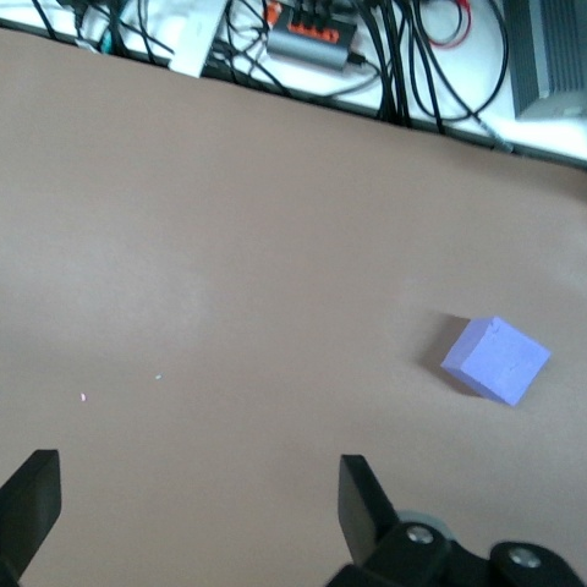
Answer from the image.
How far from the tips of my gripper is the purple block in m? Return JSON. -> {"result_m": 0.381}
